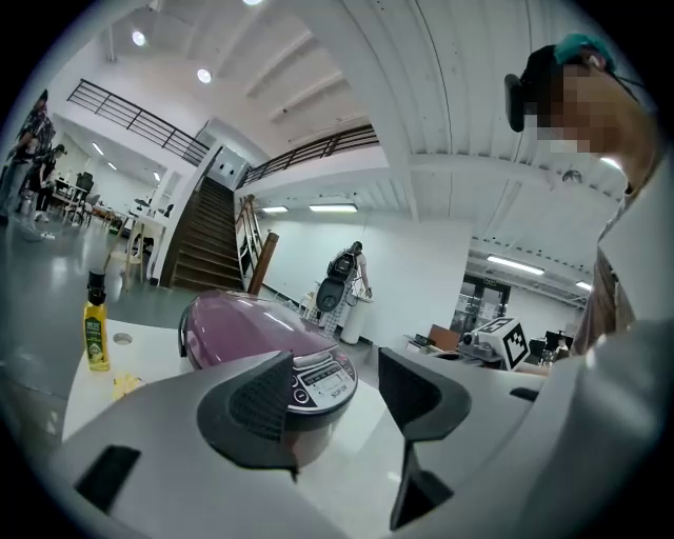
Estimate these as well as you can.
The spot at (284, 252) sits 434 cm from the camera.
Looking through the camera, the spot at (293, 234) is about 435 cm away.
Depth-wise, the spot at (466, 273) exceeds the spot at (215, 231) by 74 cm.
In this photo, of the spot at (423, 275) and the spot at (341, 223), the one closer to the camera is the spot at (423, 275).
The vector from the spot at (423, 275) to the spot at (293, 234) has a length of 346 cm.
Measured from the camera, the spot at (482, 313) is 356 cm away.
